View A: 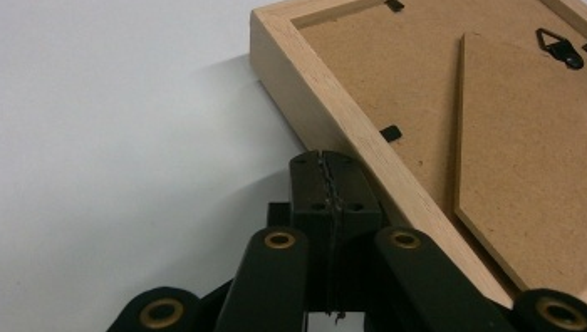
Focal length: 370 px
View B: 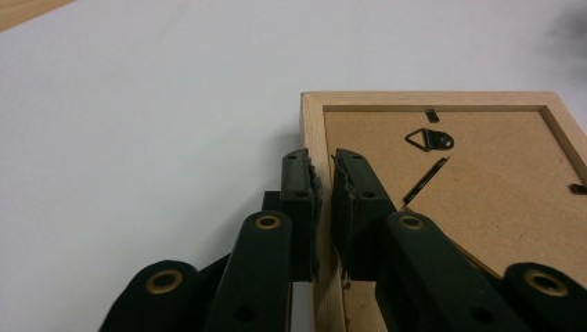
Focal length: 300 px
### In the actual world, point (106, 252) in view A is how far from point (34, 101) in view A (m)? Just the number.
0.063

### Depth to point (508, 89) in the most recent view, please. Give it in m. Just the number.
0.182

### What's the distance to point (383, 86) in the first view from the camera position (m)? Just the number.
0.109

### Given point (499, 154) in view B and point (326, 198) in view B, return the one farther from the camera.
point (499, 154) in view B

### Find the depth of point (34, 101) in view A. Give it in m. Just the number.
0.124

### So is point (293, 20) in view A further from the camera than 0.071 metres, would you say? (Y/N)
Y

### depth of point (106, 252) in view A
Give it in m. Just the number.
0.102

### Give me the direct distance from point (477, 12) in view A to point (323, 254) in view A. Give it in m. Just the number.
0.113

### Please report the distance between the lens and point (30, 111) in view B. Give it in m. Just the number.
0.166

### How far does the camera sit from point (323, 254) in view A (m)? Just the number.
0.072

